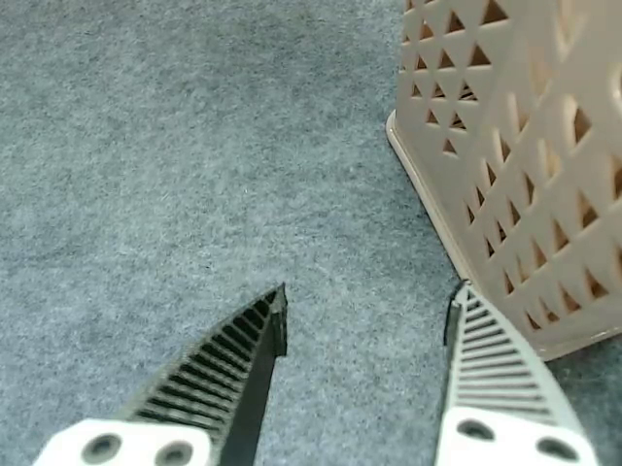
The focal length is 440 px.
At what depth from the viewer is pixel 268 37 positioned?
0.276 m

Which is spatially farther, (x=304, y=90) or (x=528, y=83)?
(x=304, y=90)

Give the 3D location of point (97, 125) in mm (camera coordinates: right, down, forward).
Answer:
(-126, -63, 260)

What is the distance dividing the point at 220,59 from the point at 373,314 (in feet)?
0.597

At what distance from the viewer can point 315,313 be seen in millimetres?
200

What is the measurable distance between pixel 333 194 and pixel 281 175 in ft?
0.100

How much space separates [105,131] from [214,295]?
4.95 inches

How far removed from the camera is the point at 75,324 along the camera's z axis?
21.0 centimetres

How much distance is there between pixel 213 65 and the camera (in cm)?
27.0

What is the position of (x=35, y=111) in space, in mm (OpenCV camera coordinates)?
(-169, -75, 270)

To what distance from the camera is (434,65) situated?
0.160 m

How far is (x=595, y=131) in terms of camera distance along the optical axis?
0.314ft

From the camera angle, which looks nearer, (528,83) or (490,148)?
(528,83)

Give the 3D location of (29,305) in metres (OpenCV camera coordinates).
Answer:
(-0.138, 0.036, 0.217)

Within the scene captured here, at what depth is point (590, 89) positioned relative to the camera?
94 mm

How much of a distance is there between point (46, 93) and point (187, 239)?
146mm

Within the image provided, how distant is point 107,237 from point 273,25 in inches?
6.49

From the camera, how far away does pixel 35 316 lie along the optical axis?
214 mm

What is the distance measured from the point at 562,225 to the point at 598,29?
51 millimetres

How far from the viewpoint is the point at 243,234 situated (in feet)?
0.723

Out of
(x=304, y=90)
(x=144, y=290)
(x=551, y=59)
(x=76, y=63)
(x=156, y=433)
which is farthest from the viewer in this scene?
(x=76, y=63)

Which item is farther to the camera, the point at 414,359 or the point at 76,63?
the point at 76,63

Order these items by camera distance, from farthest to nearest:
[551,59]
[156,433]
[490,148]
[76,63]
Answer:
[76,63] → [490,148] → [551,59] → [156,433]
